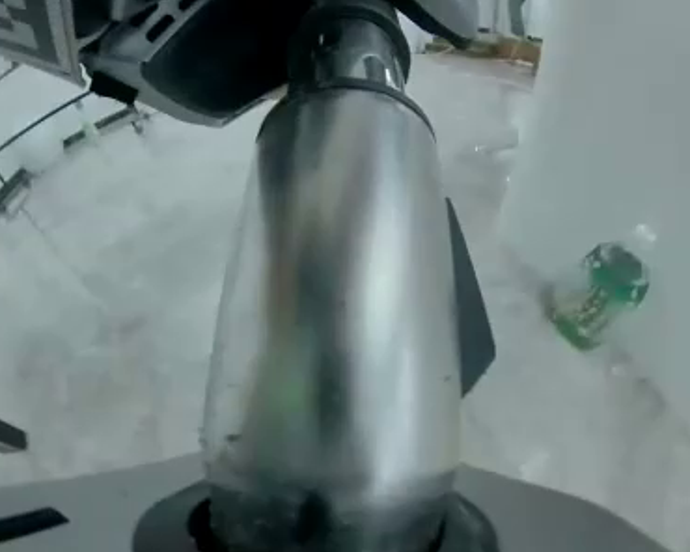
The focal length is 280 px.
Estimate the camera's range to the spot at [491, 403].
33.4cm
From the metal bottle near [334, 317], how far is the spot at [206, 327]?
46.1cm
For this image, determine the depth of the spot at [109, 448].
30.6cm
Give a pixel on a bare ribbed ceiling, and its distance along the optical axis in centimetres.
not visible
